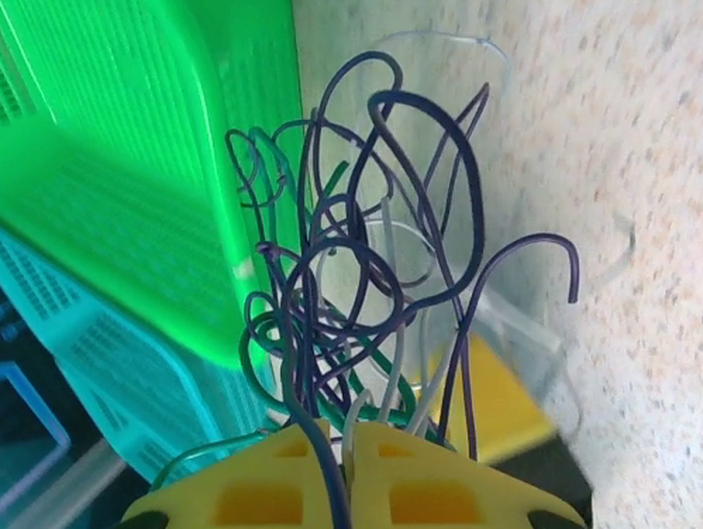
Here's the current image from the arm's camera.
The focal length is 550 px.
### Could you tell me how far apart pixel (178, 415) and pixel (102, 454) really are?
approx 403 mm

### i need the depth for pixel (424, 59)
Around 247 mm.

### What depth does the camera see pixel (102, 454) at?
It's roughly 900 mm from the lens.

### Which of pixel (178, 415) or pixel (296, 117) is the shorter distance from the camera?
Pixel (296, 117).

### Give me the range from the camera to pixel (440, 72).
Approximately 246 mm.

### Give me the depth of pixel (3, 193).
468 mm from the camera.

